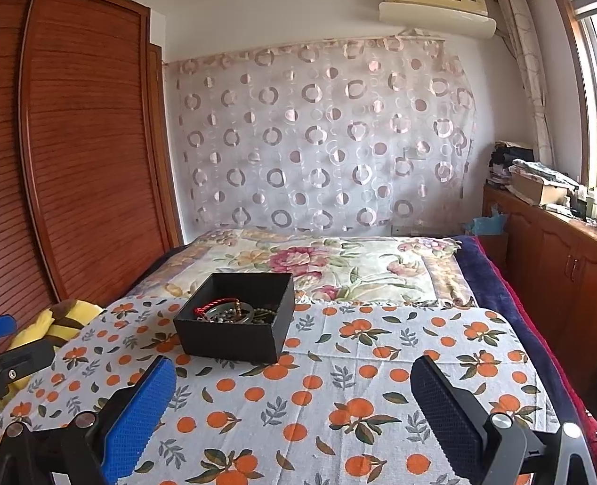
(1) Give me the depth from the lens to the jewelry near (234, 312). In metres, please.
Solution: 0.39
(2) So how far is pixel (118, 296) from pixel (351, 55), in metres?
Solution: 2.08
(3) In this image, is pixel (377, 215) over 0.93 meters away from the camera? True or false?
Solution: true
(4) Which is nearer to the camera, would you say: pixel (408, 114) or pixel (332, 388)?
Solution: pixel (332, 388)
